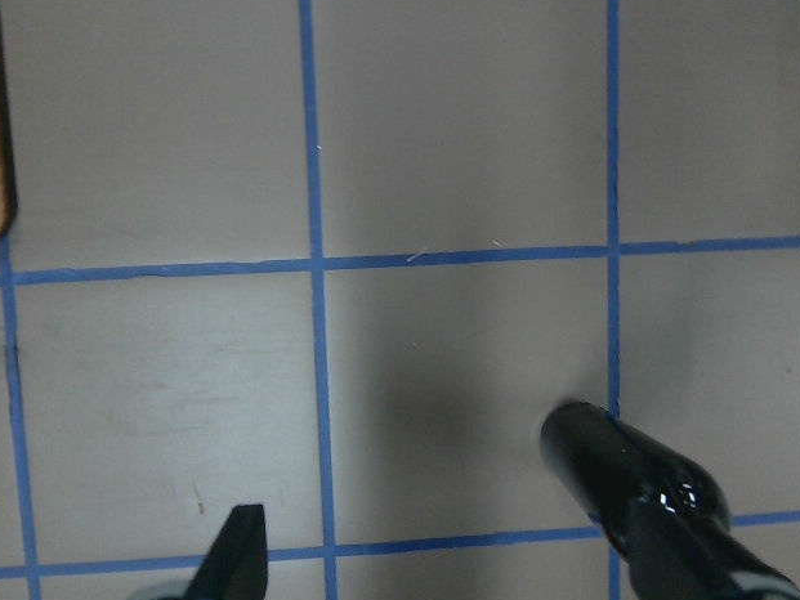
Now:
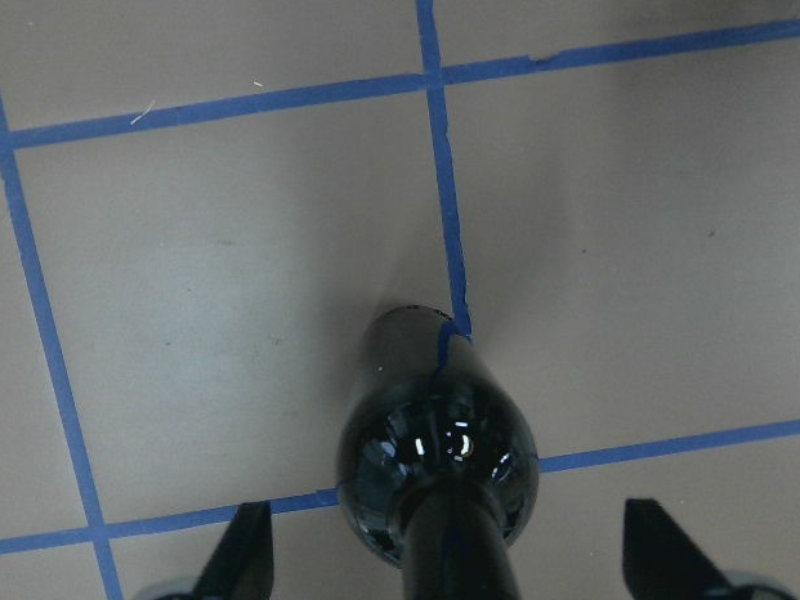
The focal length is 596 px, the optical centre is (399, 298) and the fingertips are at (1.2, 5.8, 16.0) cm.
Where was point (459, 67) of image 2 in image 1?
[630, 244]
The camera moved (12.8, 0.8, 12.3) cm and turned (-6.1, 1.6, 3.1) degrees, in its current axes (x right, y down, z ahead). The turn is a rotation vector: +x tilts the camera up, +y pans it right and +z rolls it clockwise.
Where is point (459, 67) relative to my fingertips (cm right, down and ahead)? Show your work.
Same point in image 1: (630, 244)
Lens distortion: small
With the camera's turn undone = (630, 244) rotated by (6.1, -1.6, -3.1) degrees = (610, 168)
Parallax in x = 610 - 459 = 151 px
Pixels from centre = 610 - 399 = 211 px
Depth = (focal length * move right - pixels from centre * move ahead) / parallax = (596 * 12.8 - 211 * 12.3) / 151 = (7628.8 - 2595.3) / 151 = 5033.5 / 151 = 33.3 cm
Right of the camera = (x - centre x) * depth / focal length = (459 - 399) * 33.3 / 596 = 3.4 cm
Down from the camera = (y - centre y) * depth / focal length = (67 - 298) * 33.3 / 596 = -12.9 cm
Offset = (right, down, depth) - fingertips = (3.4, -12.9, 33.3) - (1.2, 5.8, 16.0) = (2.2, -18.7, 17.3) cm
Is that point where the fingertips would close? no
